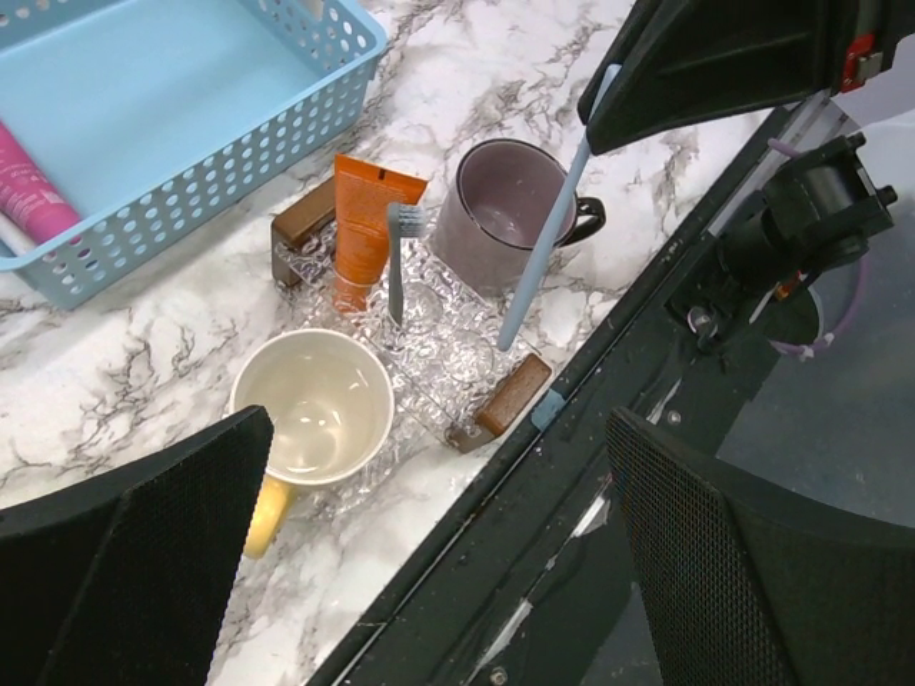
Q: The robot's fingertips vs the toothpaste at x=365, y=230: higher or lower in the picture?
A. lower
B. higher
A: A
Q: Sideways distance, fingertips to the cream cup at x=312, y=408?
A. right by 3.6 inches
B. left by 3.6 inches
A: B
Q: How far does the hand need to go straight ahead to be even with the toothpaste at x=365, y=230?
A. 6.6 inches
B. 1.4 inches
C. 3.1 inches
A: A
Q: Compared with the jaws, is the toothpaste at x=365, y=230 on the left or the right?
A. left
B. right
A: A
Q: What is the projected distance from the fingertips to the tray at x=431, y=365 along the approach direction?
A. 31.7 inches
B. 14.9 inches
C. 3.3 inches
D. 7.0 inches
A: D
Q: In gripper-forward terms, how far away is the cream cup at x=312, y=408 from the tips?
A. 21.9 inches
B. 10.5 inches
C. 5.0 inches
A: C
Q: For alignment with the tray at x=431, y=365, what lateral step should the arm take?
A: left by 0.6 inches
